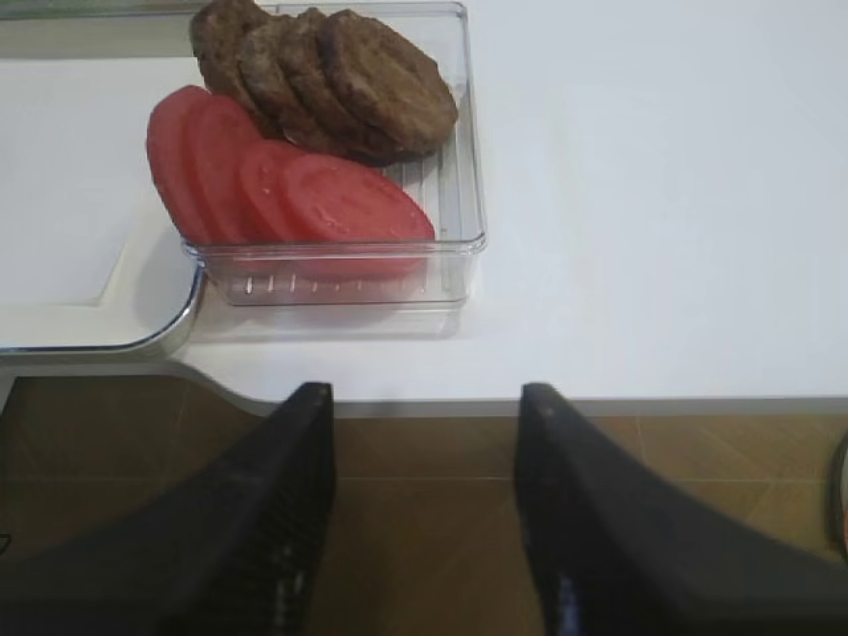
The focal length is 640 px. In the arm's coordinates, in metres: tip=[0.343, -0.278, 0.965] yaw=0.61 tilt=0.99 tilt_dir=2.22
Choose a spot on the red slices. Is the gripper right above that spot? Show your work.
Red slices: at (286, 180)
Where the gripper would land: (448, 592)
Offset right in the image ≈ -0.071 m
Offset up in the image ≈ 0.168 m
Image right, in the arm's axes = (cos(yaw), sin(yaw)) = (cos(0.61), sin(0.61)) = (0.820, 0.573)
Image up, in the arm's axes = (-sin(yaw), cos(yaw)) = (-0.573, 0.820)
Move = offset right * image right + offset up * image up = -0.071 * (0.820, 0.573) + 0.168 * (-0.573, 0.820) = (-0.154, 0.097) m
Goal = tip + move = (0.343, -0.278) + (-0.154, 0.097) = (0.189, -0.181) m
Distance to move = sqrt((-0.154)^2 + 0.097^2) = 0.182 m
Lined up (within 0.02 m)? 0.182 >= 0.02, so no
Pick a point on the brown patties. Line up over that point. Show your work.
Brown patties: at (333, 74)
Where the gripper would land: (448, 592)
Offset right in the image ≈ -0.052 m
Offset up in the image ≈ 0.231 m
Image right, in the arm's axes = (cos(yaw), sin(yaw)) = (cos(0.61), sin(0.61)) = (0.820, 0.573)
Image up, in the arm's axes = (-sin(yaw), cos(yaw)) = (-0.573, 0.820)
Move = offset right * image right + offset up * image up = -0.052 * (0.820, 0.573) + 0.231 * (-0.573, 0.820) = (-0.175, 0.160) m
Goal = tip + move = (0.343, -0.278) + (-0.175, 0.160) = (0.168, -0.118) m
Distance to move = sqrt((-0.175)^2 + 0.160^2) = 0.237 m
Lined up before the move (within 0.02 m)? 0.237 >= 0.02, so no
